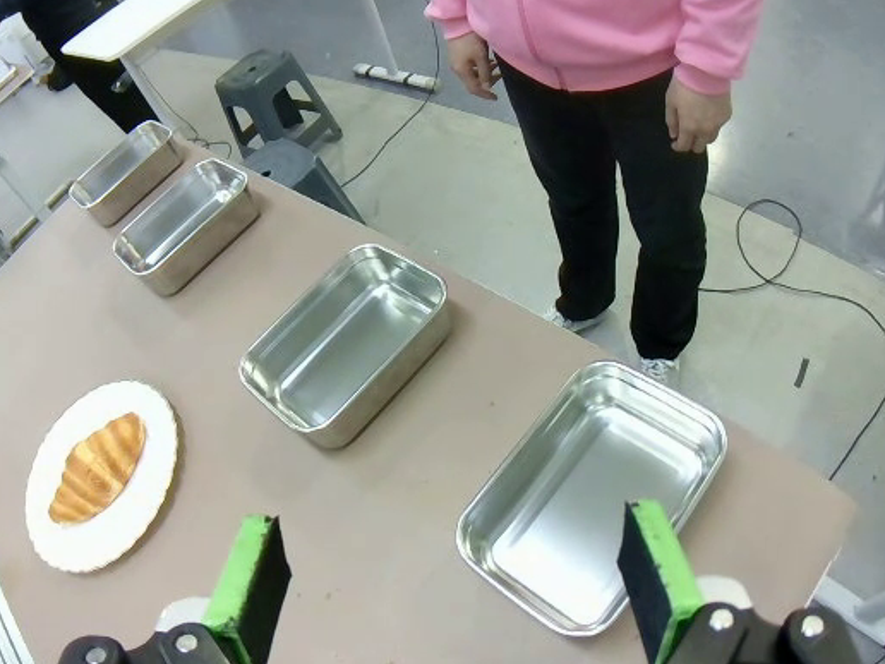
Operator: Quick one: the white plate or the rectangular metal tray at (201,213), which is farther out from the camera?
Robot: The rectangular metal tray.
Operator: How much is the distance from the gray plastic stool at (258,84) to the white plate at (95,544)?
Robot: 2.01 m.
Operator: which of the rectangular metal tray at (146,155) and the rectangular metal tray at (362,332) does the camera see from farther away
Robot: The rectangular metal tray at (146,155).
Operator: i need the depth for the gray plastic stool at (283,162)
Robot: 1.63 m.
